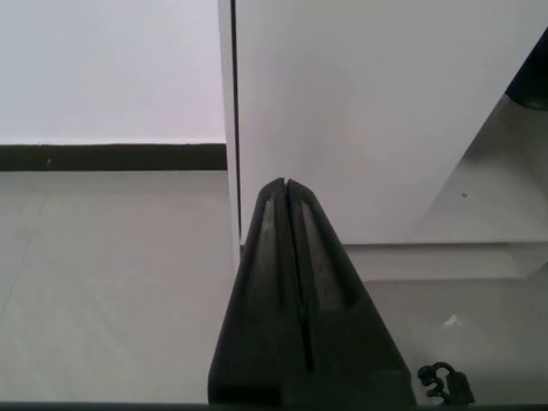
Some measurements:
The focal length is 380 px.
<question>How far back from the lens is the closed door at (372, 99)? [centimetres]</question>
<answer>About 31.5 cm.</answer>
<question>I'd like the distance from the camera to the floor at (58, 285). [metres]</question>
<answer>About 0.555 m.</answer>
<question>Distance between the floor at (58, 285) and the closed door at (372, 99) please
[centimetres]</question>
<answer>About 51.6 cm.</answer>
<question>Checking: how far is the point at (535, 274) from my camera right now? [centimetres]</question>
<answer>About 63.0 cm.</answer>
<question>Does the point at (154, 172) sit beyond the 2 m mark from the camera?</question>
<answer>No.</answer>
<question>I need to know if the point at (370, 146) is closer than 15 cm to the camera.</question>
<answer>No.</answer>
